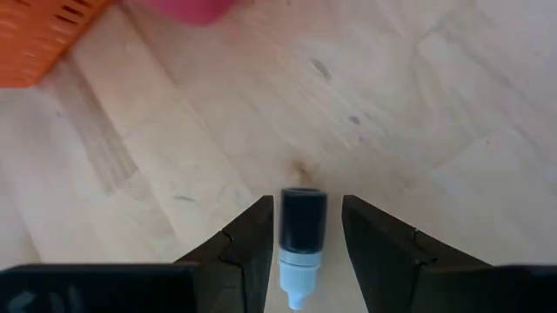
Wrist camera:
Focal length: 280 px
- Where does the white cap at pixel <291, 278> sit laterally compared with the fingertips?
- left 6 millimetres
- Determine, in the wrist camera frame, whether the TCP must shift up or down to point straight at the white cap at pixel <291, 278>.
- down
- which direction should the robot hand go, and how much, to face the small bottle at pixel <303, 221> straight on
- left 2 millimetres / down 4 millimetres
